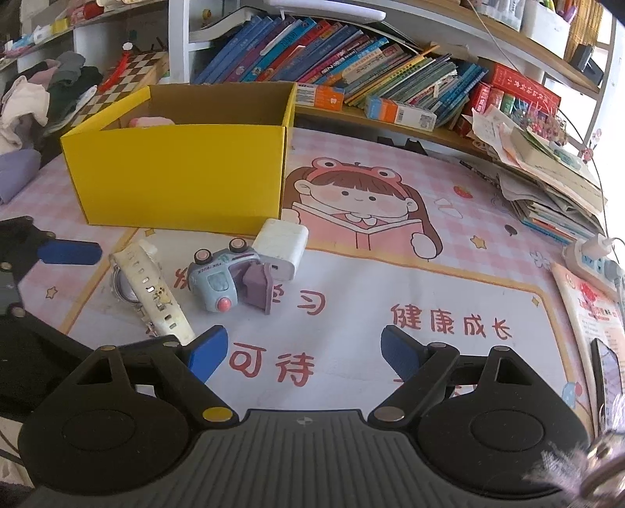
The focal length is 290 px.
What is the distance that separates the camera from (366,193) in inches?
14.93

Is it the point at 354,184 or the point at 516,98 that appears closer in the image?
the point at 354,184

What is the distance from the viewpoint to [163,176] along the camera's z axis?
0.240 meters

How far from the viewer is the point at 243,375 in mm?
192

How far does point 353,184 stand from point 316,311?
223 millimetres

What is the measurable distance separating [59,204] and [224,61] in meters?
0.465

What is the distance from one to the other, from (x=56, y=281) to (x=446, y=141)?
2.212ft

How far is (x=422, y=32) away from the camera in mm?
496

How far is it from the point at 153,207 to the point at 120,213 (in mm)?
47

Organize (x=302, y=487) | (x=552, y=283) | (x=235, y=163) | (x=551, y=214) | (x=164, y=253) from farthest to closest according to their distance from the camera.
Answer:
(x=551, y=214) → (x=552, y=283) → (x=164, y=253) → (x=235, y=163) → (x=302, y=487)

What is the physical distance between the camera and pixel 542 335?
0.233 meters

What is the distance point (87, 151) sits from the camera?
0.214m

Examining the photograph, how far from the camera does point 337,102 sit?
51.9 cm

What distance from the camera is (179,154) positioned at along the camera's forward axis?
0.225 meters

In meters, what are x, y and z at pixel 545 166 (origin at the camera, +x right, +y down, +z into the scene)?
(0.392, -0.152, 0.332)

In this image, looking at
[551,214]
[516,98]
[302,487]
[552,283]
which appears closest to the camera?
[302,487]

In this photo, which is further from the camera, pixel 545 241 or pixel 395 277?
pixel 545 241

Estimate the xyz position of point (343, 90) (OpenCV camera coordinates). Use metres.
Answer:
(0.084, -0.351, 0.525)

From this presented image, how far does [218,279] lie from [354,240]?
0.158 m

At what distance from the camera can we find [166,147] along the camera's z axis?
220 mm

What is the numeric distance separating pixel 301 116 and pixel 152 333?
0.514 meters

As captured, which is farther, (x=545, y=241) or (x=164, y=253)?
(x=545, y=241)

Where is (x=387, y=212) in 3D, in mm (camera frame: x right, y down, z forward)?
(106, -60, 351)
